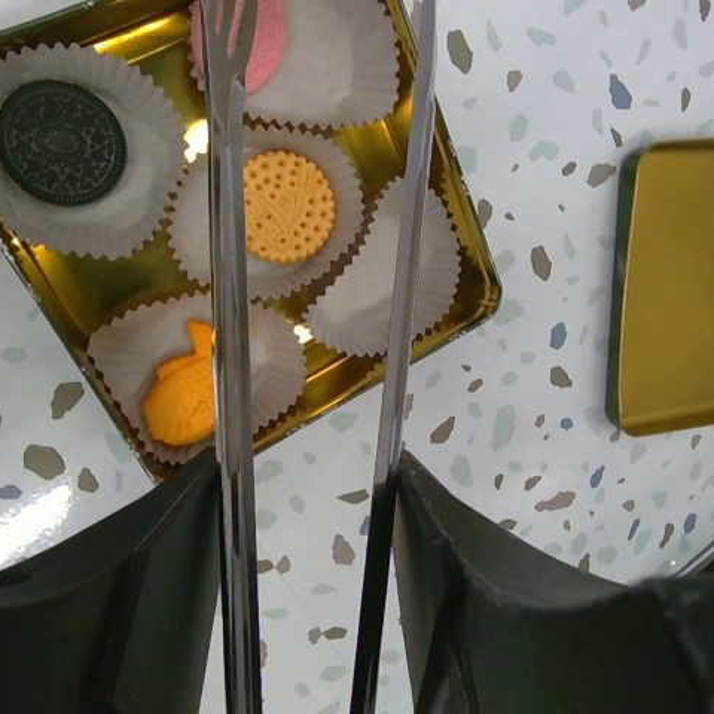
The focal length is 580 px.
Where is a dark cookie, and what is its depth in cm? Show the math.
Pixel: (60, 142)
Endpoints: (17, 185), (101, 101)
Apparent size = √((101 − 17)² + (185 − 101)²) = 119 px
Real size ≈ 4.5 cm
Distance from the camera = focal length × real size ÷ apparent size = 580 × 4.5 ÷ 119 = 21.9 cm
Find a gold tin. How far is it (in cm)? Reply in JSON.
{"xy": [76, 284], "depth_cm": 24.2}
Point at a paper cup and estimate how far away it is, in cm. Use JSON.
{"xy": [345, 60], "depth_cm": 24.9}
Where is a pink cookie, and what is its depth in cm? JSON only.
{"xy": [264, 39], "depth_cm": 24.0}
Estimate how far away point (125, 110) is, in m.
0.223
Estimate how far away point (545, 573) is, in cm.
7.2
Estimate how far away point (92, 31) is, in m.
0.214
